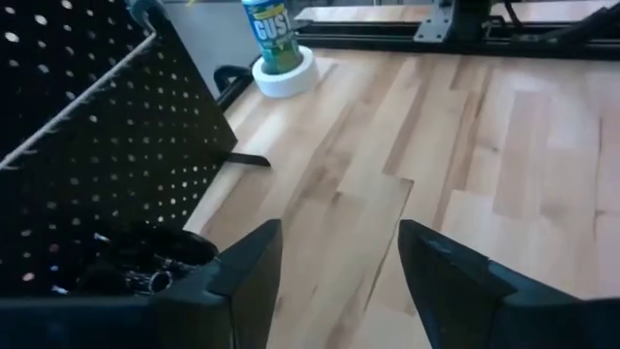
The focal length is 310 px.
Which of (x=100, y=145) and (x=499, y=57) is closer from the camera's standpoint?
(x=100, y=145)

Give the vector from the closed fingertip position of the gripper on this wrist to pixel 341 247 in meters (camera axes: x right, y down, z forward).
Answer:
(0.022, 0.060, 0.244)

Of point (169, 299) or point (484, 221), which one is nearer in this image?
point (169, 299)

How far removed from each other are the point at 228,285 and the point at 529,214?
1.191 feet

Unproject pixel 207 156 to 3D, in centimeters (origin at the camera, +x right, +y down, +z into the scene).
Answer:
(-14.2, -2.9, 42.5)

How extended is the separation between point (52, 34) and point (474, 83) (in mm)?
511

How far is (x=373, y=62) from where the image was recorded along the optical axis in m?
0.576

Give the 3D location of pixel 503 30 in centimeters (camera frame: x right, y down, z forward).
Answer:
(31.7, -24.5, 51.7)

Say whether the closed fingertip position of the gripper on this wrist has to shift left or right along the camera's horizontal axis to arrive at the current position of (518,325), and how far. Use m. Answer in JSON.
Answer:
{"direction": "right", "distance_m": 0.025}

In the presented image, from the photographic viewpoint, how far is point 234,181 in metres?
0.458

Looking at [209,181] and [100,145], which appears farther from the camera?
[209,181]

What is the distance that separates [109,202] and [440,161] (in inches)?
14.84

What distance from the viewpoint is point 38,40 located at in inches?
9.52

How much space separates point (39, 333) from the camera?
36 mm

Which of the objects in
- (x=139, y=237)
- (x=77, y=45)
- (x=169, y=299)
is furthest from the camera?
(x=139, y=237)

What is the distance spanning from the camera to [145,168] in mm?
338

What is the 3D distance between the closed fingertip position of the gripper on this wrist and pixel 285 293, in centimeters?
25.0

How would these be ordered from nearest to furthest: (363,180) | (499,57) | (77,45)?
(77,45), (363,180), (499,57)

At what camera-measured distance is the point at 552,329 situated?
1.83 inches

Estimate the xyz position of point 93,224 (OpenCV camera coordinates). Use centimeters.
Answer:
(-20.7, 4.4, 29.4)

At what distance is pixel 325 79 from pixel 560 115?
35.8 cm

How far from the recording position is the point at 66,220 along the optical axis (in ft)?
0.896

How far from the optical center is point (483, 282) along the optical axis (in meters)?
0.063

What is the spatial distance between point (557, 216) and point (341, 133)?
28.1 cm

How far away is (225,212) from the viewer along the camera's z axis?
1.389 feet

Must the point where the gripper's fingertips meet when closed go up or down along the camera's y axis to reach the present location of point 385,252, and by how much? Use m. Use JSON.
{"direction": "down", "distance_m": 0.061}

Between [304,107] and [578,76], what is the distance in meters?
0.404
